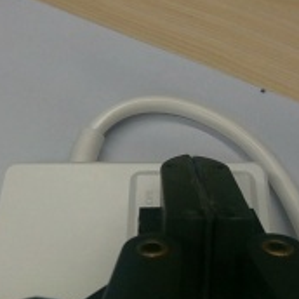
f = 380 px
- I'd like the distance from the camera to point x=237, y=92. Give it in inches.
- Roughly 6.5in from the viewpoint.
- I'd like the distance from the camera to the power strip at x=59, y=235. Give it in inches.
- Roughly 4.4in from the viewpoint.
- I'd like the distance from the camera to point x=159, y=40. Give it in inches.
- Roughly 8.2in from the viewpoint.
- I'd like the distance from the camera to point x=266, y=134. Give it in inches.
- Roughly 6.0in from the viewpoint.
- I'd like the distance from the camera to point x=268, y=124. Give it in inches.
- Roughly 6.1in from the viewpoint.
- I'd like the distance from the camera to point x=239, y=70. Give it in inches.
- Roughly 7.8in from the viewpoint.
